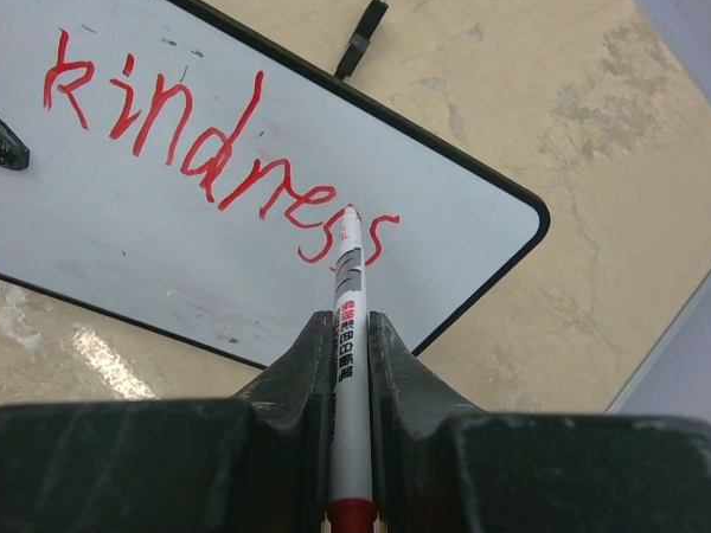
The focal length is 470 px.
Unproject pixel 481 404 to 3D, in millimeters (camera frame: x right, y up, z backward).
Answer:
(107, -117, -393)

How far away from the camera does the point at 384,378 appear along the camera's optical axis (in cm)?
9.2

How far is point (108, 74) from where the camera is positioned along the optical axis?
20.2cm

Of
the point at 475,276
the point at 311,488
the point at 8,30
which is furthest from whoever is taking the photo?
the point at 475,276

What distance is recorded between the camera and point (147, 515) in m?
0.03

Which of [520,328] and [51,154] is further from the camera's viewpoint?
[520,328]

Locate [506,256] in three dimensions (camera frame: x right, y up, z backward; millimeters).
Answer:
(86, 6, -266)

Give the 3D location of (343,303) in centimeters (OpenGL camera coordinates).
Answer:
(-0.4, -1.2, -14.4)

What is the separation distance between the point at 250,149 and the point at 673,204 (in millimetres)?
442

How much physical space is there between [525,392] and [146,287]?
12.46 inches

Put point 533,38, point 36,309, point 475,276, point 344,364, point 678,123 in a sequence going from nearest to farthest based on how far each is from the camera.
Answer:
1. point 344,364
2. point 475,276
3. point 36,309
4. point 533,38
5. point 678,123

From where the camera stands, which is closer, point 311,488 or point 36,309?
point 311,488

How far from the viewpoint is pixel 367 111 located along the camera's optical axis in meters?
0.21

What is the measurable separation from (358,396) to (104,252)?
0.728 feet

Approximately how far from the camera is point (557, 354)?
0.41 m

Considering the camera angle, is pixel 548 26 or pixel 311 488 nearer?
pixel 311 488

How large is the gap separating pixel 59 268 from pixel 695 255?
21.85 inches

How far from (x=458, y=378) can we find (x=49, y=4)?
1.160ft

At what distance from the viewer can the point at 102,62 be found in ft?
0.65

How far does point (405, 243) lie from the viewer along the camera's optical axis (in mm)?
263

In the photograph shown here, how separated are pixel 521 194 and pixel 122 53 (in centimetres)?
19.7

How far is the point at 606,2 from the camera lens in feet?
1.53

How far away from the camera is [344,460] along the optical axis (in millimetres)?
95
